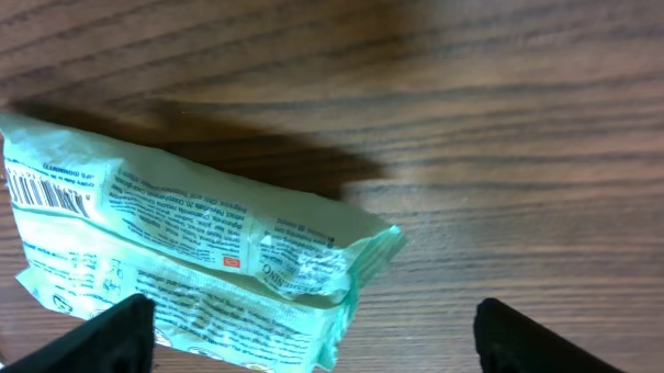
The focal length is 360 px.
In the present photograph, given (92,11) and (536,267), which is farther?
(536,267)

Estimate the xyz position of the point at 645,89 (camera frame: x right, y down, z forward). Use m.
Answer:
(0.086, -0.027, 0.099)

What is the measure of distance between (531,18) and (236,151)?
9.1cm

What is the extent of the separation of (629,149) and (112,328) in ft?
0.479

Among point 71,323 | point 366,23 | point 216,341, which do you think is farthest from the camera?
point 71,323

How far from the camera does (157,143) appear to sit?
113 mm

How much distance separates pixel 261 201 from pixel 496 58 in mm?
75

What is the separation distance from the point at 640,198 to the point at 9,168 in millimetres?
191

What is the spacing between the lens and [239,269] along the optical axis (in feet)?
0.338

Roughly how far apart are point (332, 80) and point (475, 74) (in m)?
0.040

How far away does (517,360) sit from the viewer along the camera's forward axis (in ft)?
0.251

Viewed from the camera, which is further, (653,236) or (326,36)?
(653,236)

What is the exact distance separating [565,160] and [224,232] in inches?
4.10

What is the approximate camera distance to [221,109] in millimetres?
107

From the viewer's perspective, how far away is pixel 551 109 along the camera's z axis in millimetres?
102

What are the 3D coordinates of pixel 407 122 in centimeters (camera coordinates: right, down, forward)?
(2.2, -1.9, 10.6)

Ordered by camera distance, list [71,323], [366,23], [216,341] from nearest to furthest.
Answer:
[366,23], [216,341], [71,323]

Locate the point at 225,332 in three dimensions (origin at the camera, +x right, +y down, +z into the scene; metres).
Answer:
(-0.034, 0.047, 0.113)

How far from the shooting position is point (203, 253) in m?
0.102

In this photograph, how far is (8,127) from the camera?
97mm

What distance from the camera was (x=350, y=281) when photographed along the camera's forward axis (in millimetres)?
101

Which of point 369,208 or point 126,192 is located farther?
point 369,208

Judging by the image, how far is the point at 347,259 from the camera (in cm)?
9.7
